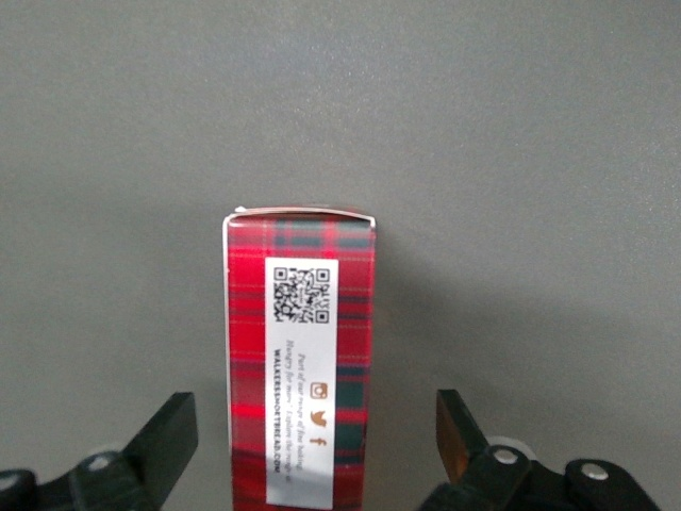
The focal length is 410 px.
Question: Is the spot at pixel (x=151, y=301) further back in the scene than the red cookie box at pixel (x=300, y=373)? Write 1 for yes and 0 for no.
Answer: 1

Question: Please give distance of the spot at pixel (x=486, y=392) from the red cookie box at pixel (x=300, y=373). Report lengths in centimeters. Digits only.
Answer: 13.1

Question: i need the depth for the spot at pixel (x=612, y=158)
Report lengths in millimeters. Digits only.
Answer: 193

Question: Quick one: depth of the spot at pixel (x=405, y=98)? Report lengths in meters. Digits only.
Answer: 0.194

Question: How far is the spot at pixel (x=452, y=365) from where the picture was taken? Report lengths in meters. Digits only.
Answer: 0.213

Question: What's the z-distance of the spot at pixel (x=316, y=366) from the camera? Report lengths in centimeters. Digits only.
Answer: 12.2

